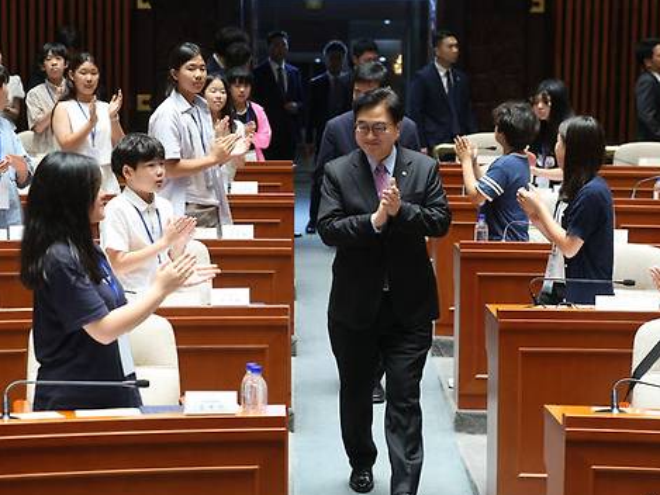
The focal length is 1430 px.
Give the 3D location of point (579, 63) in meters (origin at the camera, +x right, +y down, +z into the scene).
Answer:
(2.24, -1.65, 12.80)

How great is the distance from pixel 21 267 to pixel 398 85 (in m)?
12.1

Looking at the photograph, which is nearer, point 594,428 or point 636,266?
point 594,428

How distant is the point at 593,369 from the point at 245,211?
11.7ft

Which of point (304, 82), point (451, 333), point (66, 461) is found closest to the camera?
point (66, 461)

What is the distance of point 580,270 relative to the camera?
17.7ft

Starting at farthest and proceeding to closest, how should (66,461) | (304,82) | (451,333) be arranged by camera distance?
(304,82) → (451,333) → (66,461)

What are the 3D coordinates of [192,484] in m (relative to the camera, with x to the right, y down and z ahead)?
(-0.35, 0.60, 3.62)

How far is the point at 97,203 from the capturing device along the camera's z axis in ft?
12.9

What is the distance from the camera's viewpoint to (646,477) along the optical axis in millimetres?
3689

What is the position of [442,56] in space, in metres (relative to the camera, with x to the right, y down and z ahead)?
(0.85, -1.45, 10.83)

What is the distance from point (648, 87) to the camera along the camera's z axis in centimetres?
1124

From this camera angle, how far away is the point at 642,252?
5844mm

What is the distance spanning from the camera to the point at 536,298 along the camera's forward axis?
19.0 ft

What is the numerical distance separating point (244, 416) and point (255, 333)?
71.0 inches

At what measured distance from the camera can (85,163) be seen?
386cm

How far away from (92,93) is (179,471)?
4.34 meters

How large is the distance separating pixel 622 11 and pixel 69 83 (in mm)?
6577

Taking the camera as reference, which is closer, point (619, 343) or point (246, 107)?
point (619, 343)

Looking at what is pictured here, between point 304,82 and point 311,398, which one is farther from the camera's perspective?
point 304,82

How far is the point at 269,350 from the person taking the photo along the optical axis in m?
5.45

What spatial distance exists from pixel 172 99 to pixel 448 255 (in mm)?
1977

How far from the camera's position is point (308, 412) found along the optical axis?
6.70 meters
